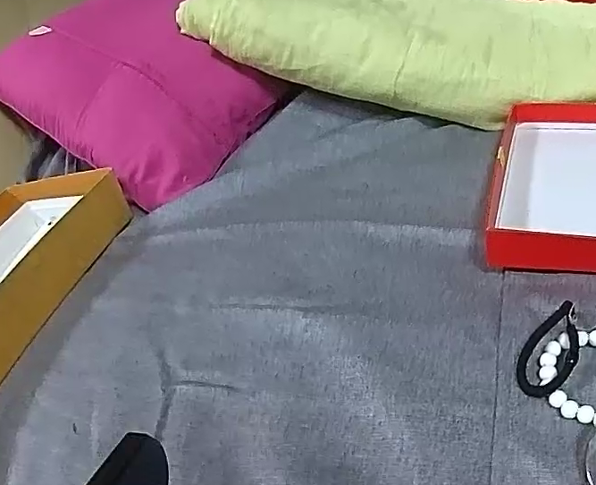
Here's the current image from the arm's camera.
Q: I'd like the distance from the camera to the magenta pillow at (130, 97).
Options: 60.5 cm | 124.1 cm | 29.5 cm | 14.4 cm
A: 60.5 cm
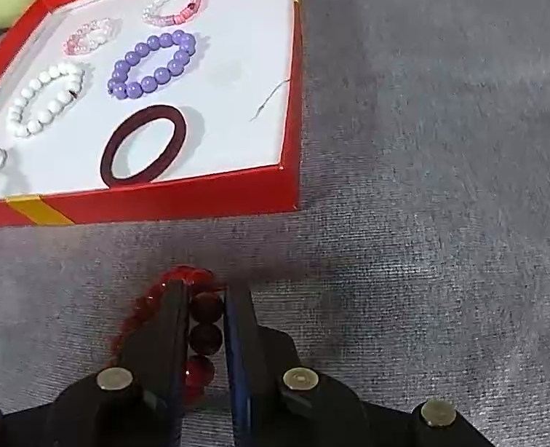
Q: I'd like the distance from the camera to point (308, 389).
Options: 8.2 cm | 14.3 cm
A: 8.2 cm
